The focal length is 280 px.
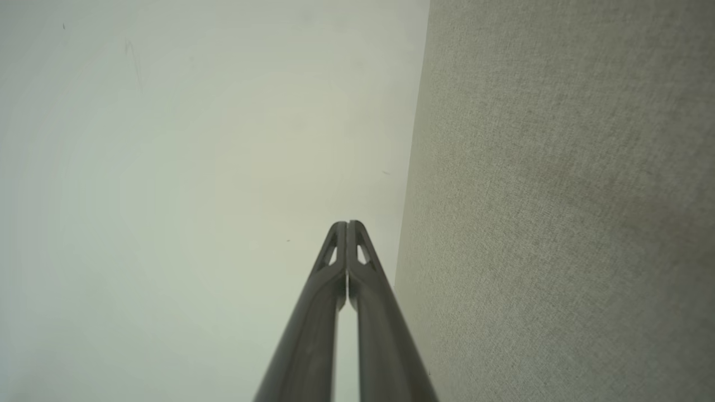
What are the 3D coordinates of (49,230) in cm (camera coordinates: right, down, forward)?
(-77.5, 7.7, 65.7)

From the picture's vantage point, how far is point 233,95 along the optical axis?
1.814 feet

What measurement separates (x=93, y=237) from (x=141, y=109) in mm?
390

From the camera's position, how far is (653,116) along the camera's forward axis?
4.31 inches

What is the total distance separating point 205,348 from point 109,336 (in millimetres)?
368

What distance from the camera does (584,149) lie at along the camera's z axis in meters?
0.141

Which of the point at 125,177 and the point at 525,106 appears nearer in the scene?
the point at 525,106

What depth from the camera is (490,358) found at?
22.9cm

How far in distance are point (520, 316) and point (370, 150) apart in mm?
477

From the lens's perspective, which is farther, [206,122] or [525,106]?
[206,122]

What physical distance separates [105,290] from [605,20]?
111.0cm

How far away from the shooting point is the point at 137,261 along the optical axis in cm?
72.0

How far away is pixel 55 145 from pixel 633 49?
2.988ft

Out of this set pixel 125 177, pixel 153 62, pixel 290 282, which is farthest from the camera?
pixel 290 282

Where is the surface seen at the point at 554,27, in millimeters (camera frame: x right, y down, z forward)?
(118, -103, 157)

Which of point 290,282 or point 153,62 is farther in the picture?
point 290,282

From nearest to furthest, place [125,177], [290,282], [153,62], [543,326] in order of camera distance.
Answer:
1. [543,326]
2. [153,62]
3. [125,177]
4. [290,282]

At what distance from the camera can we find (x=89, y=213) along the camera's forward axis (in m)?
0.652

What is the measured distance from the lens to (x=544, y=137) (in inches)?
6.60

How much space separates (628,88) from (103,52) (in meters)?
0.749

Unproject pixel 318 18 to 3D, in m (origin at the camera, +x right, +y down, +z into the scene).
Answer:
(-0.069, -0.337, 0.499)

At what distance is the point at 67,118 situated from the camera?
546 mm

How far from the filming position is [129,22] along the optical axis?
0.478 metres
